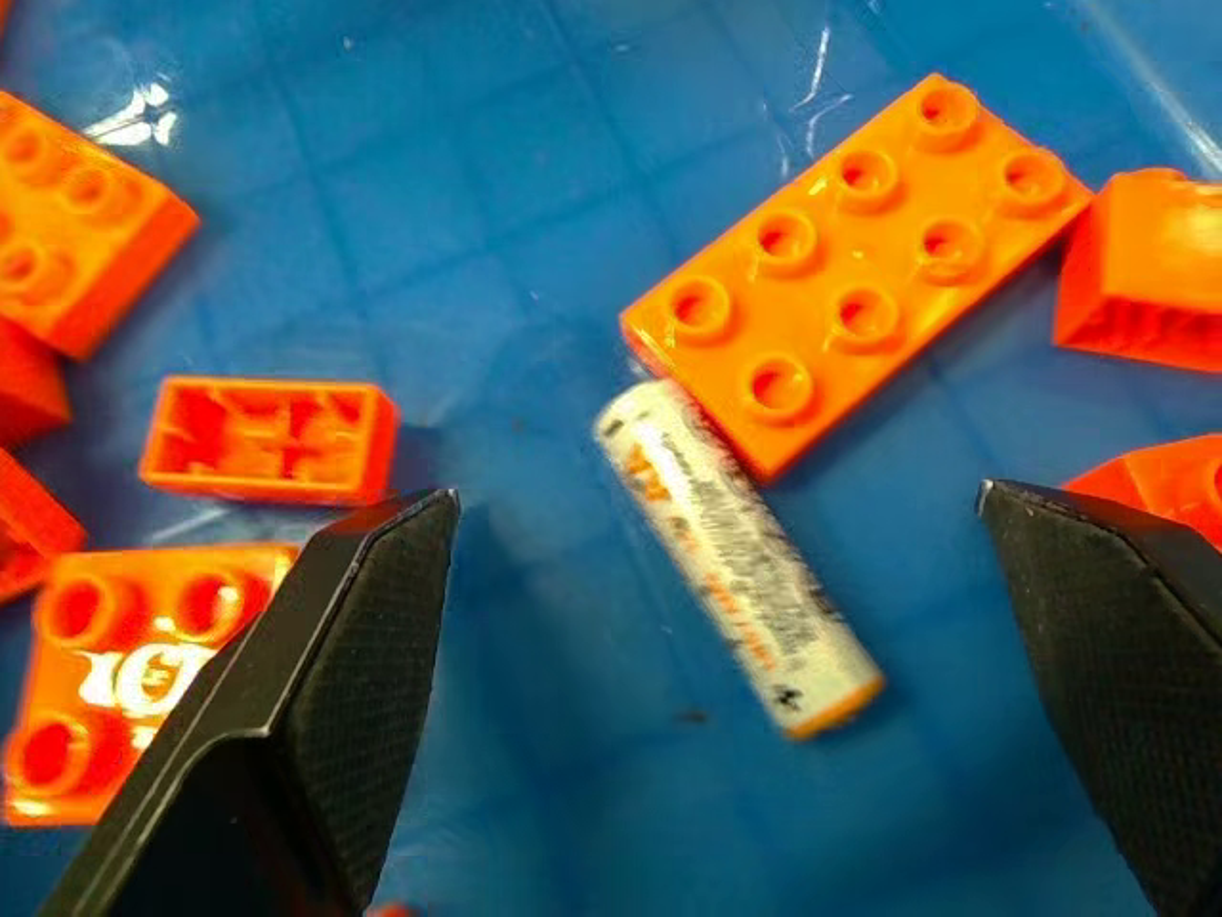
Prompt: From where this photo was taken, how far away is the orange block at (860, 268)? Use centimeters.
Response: Its depth is about 10.8 cm.

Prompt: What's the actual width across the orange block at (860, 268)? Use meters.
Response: Probably around 0.032 m.

